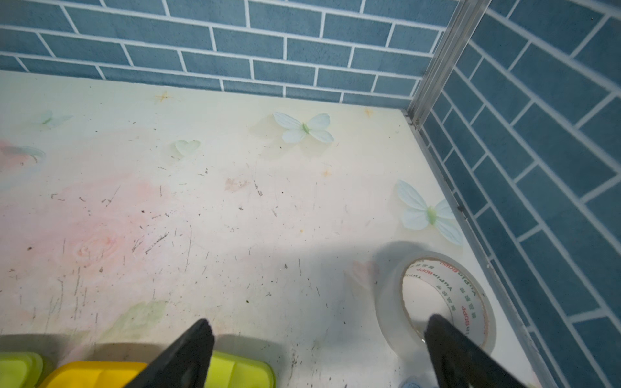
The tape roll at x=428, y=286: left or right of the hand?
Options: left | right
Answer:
right
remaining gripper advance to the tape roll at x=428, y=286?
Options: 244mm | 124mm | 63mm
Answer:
124mm
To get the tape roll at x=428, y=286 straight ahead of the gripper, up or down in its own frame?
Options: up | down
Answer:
down
